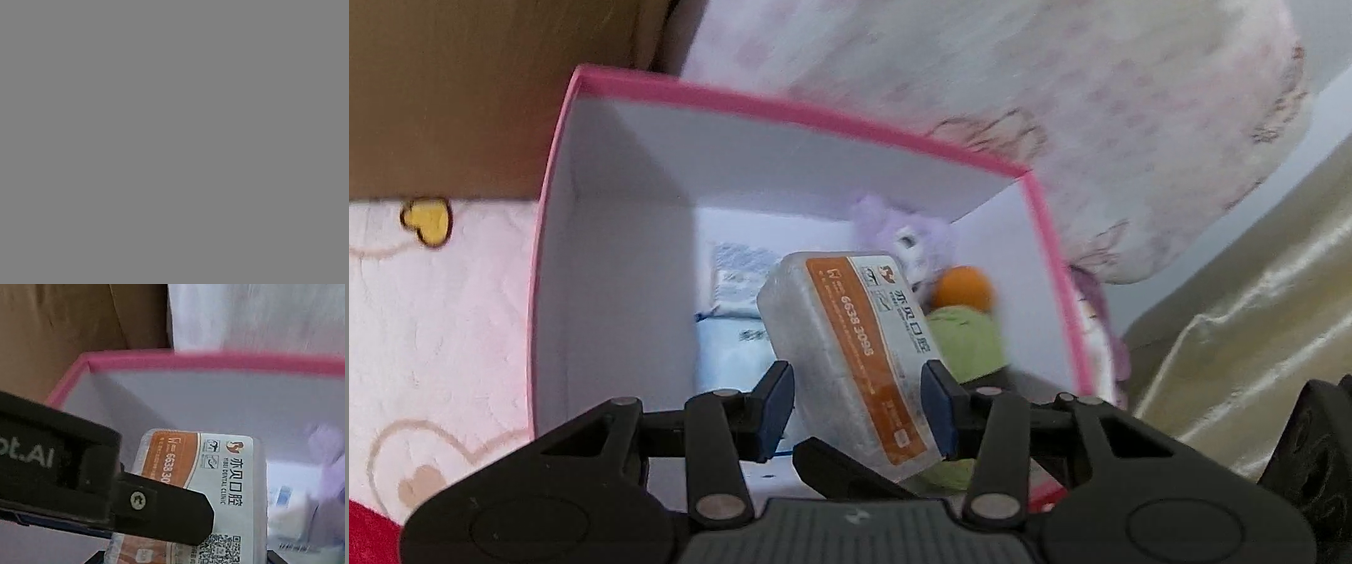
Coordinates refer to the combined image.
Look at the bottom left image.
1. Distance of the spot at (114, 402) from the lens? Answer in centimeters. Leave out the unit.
30.5
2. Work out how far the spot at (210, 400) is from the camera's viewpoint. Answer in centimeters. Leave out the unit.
27.7
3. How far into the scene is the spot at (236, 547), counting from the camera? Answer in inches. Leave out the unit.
4.2
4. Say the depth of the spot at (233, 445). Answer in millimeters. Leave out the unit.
136
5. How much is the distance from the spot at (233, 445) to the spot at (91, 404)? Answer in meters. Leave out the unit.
0.179
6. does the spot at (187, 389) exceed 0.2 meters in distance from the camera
Yes
